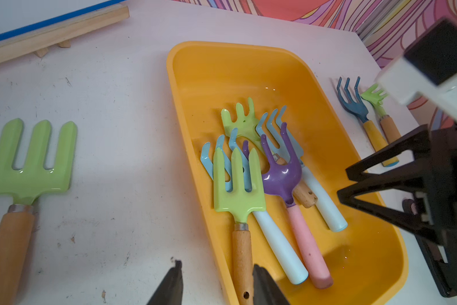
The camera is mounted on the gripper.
How much more forward travel do the fingers need to be level with the green fork at (29, 166)? No need to be exact. Close to 5 in.
How far to the left or right of where the gripper is pointing is the green fork at (29, 166)? No need to be exact. I'd say 8 in left.
